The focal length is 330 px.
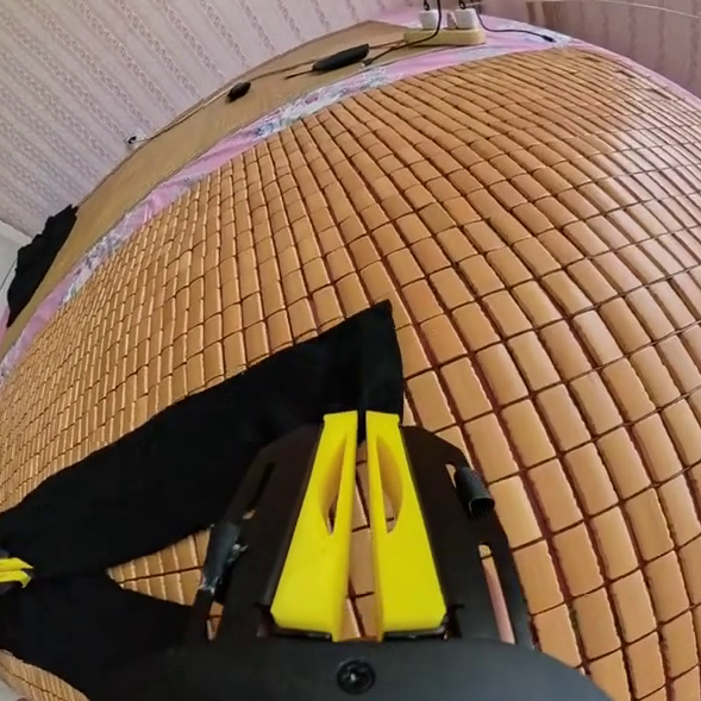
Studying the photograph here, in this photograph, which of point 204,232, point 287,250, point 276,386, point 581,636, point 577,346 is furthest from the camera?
point 204,232

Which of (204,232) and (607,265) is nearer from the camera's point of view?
(607,265)

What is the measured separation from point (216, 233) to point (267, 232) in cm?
10.6

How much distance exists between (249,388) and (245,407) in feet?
0.06

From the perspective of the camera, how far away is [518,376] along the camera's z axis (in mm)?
205

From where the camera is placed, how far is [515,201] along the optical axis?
0.28 meters

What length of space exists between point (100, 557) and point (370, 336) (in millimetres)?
369

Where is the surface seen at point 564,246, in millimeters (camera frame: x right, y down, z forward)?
(173, -92, 240)

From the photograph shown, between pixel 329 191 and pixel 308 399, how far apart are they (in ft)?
0.89

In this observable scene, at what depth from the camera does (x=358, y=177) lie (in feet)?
1.26

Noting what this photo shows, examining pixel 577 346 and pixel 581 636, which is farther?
pixel 577 346

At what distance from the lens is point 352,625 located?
16.3cm

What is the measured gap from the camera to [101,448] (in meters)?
0.35

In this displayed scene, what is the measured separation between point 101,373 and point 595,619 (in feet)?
2.02

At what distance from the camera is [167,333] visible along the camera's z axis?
0.39 metres

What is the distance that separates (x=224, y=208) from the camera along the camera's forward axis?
0.48 meters

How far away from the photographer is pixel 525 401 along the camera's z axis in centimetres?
19.6

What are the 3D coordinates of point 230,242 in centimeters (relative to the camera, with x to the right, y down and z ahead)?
(-15.7, -14.6, 42.3)

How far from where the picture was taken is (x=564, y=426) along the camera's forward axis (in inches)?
7.07

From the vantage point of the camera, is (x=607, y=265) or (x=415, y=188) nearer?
(x=607, y=265)

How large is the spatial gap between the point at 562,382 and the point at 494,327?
0.201 ft

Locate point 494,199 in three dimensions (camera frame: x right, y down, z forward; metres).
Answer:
(0.135, -0.149, 0.293)

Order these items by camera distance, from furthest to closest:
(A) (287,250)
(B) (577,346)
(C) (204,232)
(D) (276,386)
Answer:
(C) (204,232) → (A) (287,250) → (D) (276,386) → (B) (577,346)
